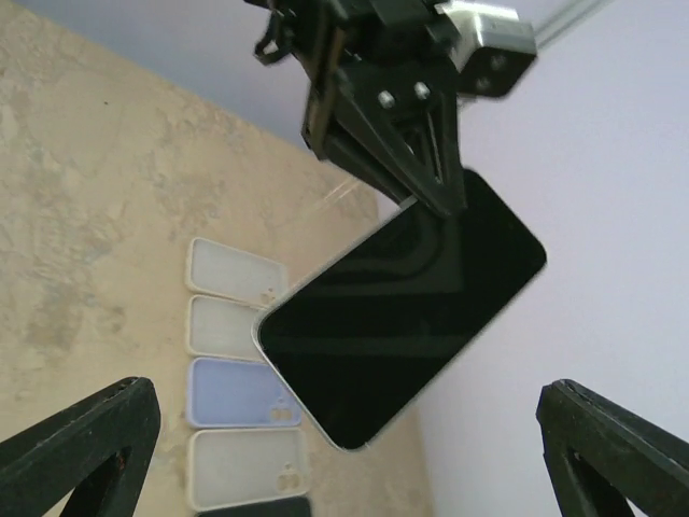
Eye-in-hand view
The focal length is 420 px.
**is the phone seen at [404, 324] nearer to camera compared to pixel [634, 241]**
Yes

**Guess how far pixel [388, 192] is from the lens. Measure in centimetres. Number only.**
22.3

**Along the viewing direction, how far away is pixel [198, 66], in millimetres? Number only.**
669

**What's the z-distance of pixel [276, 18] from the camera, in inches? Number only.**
9.2

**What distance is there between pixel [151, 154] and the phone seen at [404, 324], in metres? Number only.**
0.499

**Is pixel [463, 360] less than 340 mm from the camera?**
No

